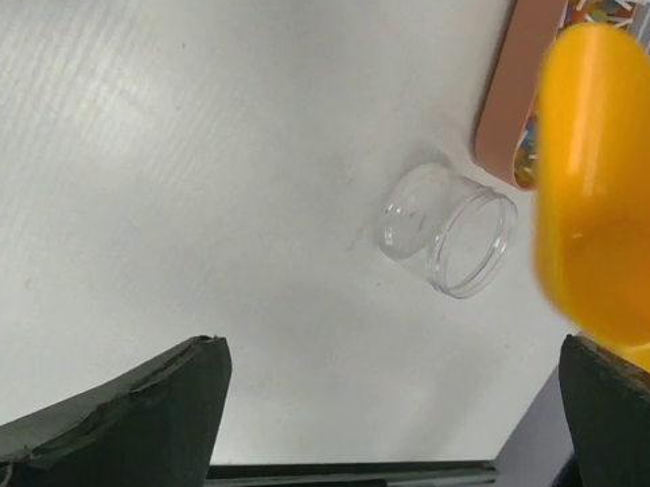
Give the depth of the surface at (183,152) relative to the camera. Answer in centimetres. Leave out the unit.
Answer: 30.6
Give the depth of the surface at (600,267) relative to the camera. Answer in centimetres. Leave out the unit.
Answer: 21.0
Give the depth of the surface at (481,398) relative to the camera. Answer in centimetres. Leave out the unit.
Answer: 70.6
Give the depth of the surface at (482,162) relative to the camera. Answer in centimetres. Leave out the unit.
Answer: 44.8
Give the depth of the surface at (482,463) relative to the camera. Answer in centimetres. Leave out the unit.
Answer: 85.2
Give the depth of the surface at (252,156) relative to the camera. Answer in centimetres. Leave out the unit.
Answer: 33.3
